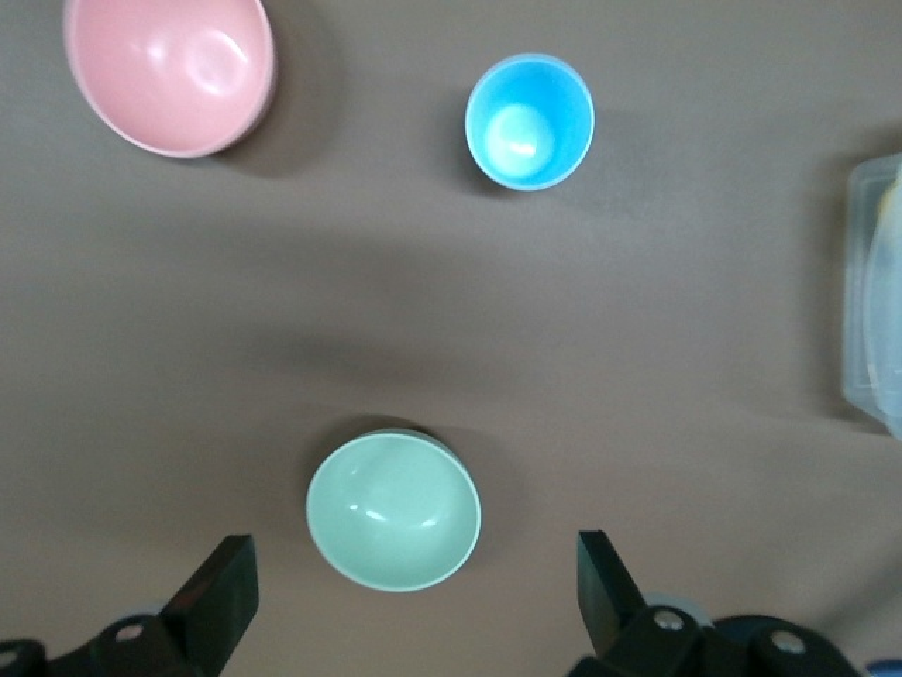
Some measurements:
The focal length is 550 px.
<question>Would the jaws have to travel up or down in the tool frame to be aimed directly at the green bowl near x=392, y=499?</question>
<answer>Down</answer>
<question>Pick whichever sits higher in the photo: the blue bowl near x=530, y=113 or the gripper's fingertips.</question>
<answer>The blue bowl near x=530, y=113</answer>
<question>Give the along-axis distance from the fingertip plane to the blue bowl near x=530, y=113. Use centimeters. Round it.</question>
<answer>Roughly 25 centimeters</answer>
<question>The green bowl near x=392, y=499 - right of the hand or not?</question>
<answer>Nope</answer>
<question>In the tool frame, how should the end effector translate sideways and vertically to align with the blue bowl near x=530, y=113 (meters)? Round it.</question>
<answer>0.07 meters right / 0.19 meters up</answer>
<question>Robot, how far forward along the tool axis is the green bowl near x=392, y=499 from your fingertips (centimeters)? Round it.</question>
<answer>Roughly 29 centimeters</answer>
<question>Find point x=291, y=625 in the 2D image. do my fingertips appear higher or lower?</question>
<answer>Higher</answer>
